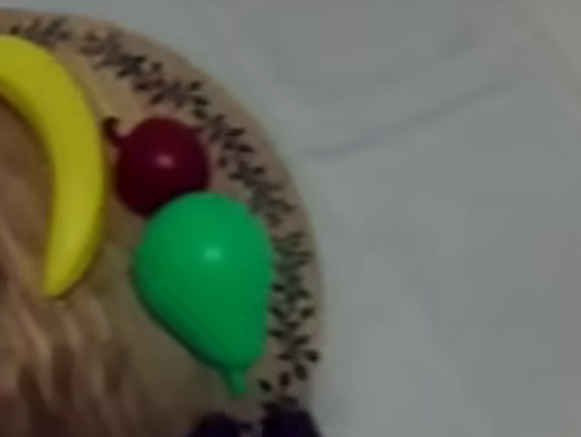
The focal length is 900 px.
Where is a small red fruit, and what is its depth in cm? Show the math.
Pixel: (161, 155)
Opposite edges: (115, 174), (205, 154)
Apparent span = sqrt((205 - 115)^2 + (174 - 154)^2) = 92 px
Actual span ≈ 4.5 cm
Depth = focal length * actual span / apparent span = 900 * 4.5 / 92 = 44.0 cm
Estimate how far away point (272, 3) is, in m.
0.510
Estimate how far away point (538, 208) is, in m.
0.510
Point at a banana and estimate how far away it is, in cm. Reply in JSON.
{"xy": [8, 63], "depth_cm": 42.1}
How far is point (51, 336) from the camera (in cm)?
41.1
